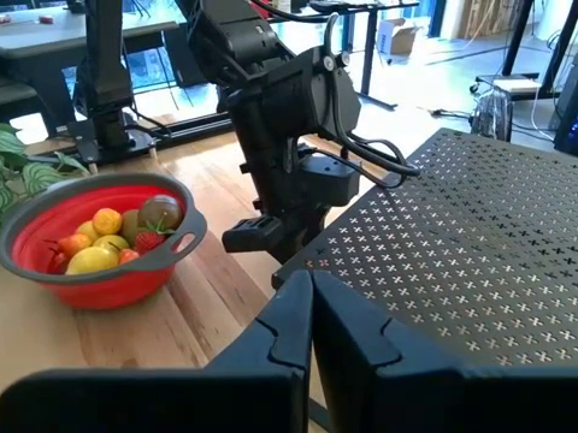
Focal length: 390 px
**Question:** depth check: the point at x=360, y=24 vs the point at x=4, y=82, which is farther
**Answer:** point at x=360, y=24

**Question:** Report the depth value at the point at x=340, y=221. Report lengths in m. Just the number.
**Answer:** 0.315

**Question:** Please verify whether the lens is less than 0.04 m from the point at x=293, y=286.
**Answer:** No.

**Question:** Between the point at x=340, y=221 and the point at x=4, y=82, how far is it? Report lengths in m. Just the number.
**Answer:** 0.944

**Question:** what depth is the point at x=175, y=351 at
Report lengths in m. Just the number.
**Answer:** 0.373

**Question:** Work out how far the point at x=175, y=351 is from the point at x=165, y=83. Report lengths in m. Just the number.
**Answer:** 3.469

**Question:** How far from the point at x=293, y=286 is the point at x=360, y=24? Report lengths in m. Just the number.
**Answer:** 4.481

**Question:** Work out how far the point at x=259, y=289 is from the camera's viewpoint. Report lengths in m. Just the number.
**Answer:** 0.443

